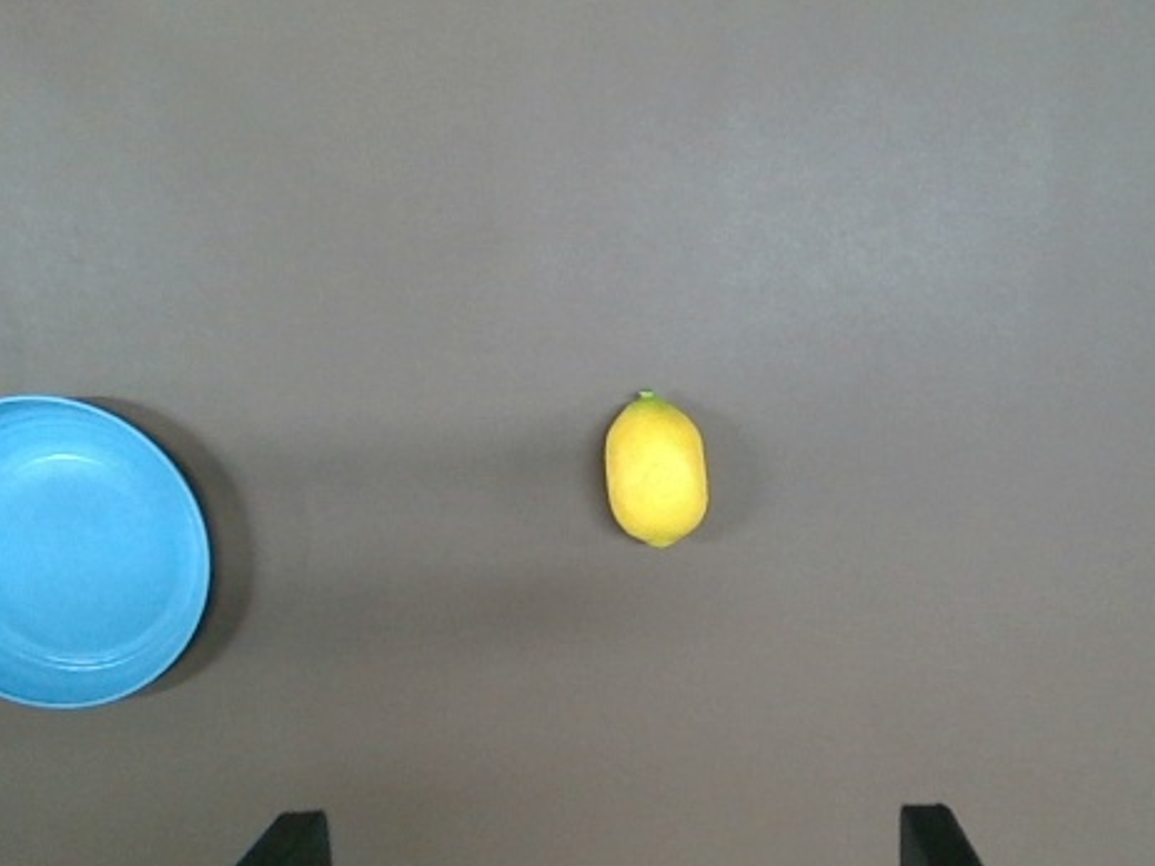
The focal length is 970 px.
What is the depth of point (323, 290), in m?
0.591
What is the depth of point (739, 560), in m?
0.619
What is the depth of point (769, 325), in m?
0.595
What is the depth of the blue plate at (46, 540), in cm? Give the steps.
True size ≈ 19.7 cm
Edge pixels: (47, 398), (47, 705)
Size in the image = 705 - 398 = 307 px
Distance = focal length * true size / size in the image = 970 * 19.7 / 307 = 62.2 cm
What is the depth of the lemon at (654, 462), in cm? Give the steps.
True size ≈ 9.1 cm
Edge pixels: (646, 390), (663, 544)
Size in the image = sqrt((663 - 646)^2 + (544 - 390)^2) = 155 px
Distance = focal length * true size / size in the image = 970 * 9.1 / 155 = 56.9 cm
